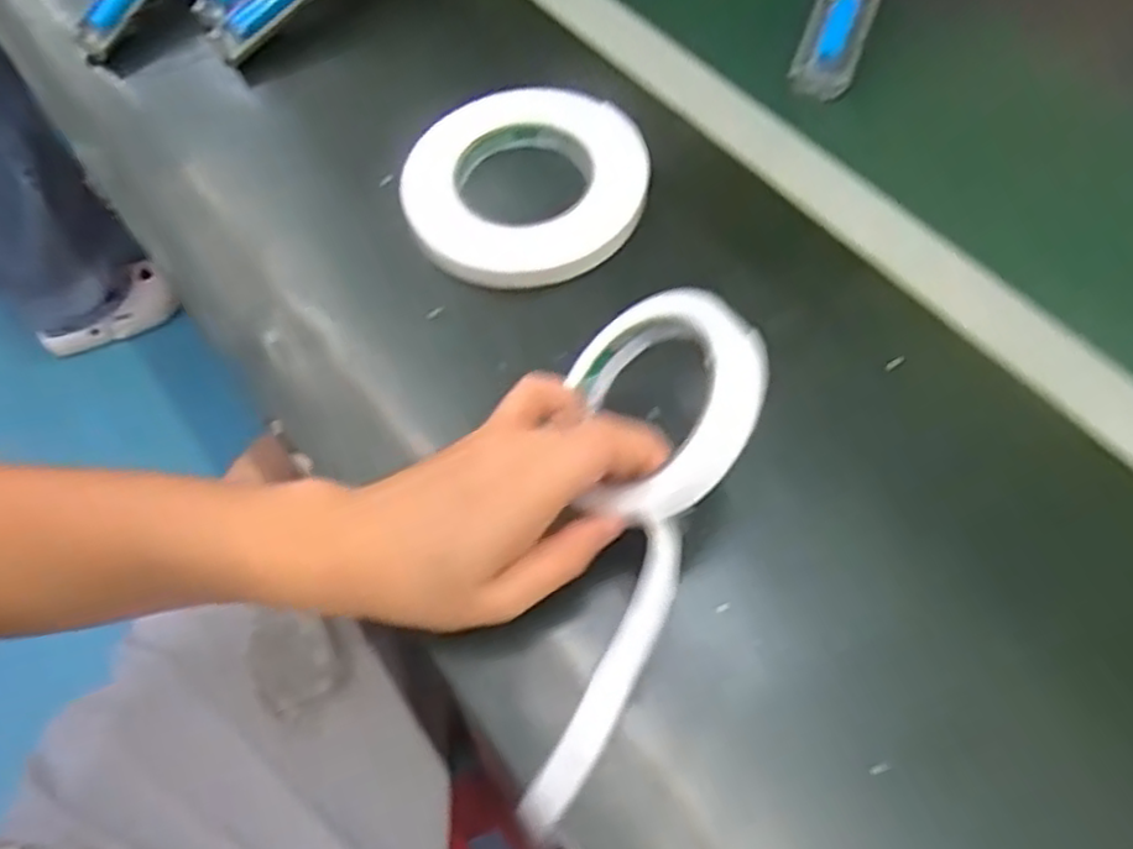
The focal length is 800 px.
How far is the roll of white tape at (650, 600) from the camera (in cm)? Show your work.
Opposite edges: (748, 323), (520, 821)
Physical size ≈ 22.7 cm
Size in pixels = √((748 - 520)² + (821 - 323)²) = 548 px
Depth = focal length × physical size / size in pixels = 800 × 22.7 / 548 = 33.1 cm
